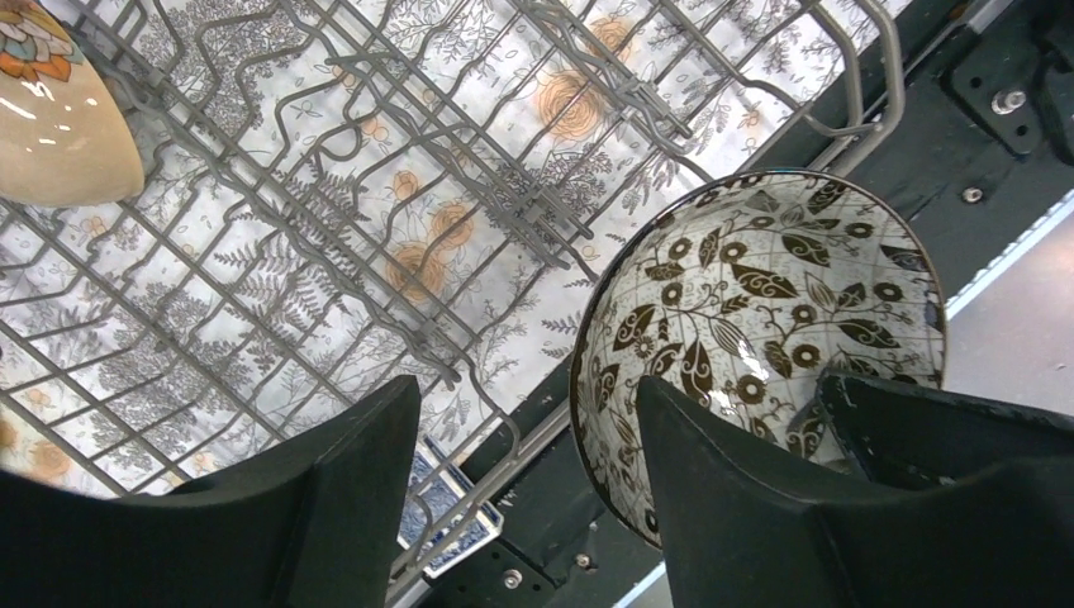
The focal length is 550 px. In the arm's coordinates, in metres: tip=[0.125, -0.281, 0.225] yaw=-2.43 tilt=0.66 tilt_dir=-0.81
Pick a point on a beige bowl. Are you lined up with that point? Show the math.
Beige bowl: at (57, 127)
Spot straight below the gripper: (549, 269)
Error right in the image ≈ -0.247 m
Error up in the image ≈ 0.082 m
Image right, in the arm's axes = (cos(yaw), sin(yaw)) = (cos(-2.43), sin(-2.43)) = (-0.757, -0.653)
Image up, in the arm's axes = (-sin(yaw), cos(yaw)) = (0.653, -0.757)
Move = error right · image right + error up · image up = -0.247 · (-0.757, -0.653) + 0.082 · (0.653, -0.757) = (0.241, 0.099) m
Target = tip + move = (0.125, -0.281) + (0.241, 0.099) = (0.366, -0.182) m
Distance to move = √(0.241² + 0.099²) = 0.261 m
Lined up (within 0.02 m)? 0.261 ≥ 0.02, so no
